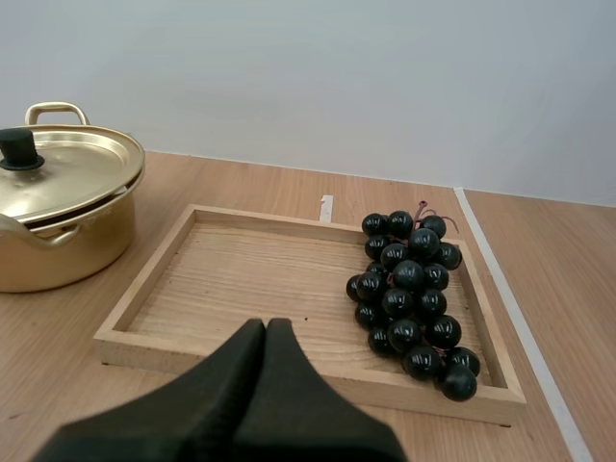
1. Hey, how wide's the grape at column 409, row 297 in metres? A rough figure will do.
0.02 meters
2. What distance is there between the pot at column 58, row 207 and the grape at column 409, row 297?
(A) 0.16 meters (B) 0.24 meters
(B) 0.24 meters
